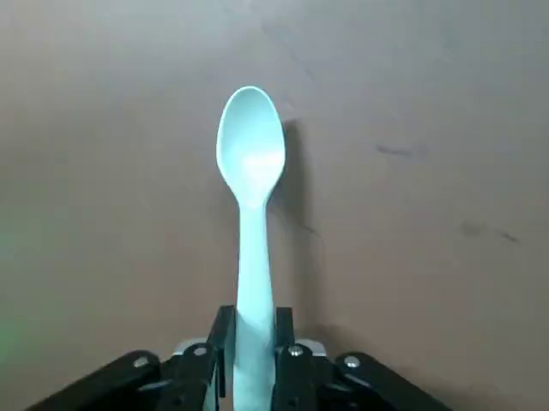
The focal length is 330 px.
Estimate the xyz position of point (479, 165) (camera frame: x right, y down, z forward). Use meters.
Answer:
(0.090, -0.018, 0.146)

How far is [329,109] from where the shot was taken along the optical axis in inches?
6.57

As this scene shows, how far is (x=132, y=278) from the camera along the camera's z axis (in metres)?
0.222

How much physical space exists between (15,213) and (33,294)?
65 millimetres

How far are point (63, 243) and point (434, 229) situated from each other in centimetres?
24.7

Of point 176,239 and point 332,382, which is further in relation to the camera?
point 176,239

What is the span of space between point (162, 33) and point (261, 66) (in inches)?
2.74

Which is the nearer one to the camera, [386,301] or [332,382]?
[332,382]

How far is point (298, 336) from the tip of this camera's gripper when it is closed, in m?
0.038

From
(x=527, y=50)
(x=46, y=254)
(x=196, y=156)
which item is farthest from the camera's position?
(x=46, y=254)

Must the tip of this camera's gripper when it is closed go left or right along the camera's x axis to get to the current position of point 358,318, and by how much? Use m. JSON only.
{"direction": "right", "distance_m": 0.051}

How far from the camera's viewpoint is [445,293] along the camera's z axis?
15.4 centimetres

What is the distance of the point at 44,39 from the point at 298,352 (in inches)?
10.61

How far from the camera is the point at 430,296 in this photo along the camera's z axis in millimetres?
156

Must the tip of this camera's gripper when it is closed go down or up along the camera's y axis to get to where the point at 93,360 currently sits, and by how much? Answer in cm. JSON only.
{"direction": "down", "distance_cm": 5.8}

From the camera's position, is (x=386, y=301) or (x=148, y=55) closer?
(x=386, y=301)

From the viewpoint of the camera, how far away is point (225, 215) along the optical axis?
0.632 ft

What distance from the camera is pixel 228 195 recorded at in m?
0.191

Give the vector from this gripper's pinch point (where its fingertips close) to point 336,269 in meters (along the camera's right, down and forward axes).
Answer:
(0.040, -0.022, 0.016)

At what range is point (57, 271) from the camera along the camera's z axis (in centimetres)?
24.7

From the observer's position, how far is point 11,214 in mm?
262

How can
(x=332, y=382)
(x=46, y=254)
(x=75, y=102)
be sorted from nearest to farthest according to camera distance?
(x=332, y=382) → (x=75, y=102) → (x=46, y=254)

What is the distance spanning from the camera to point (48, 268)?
251 millimetres

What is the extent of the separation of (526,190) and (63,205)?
0.280 m

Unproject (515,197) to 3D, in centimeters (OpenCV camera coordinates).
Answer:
(10.3, -0.4, 14.2)

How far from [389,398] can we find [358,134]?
0.379 feet

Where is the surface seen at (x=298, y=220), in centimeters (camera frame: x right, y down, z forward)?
(1.2, 0.7, 17.7)
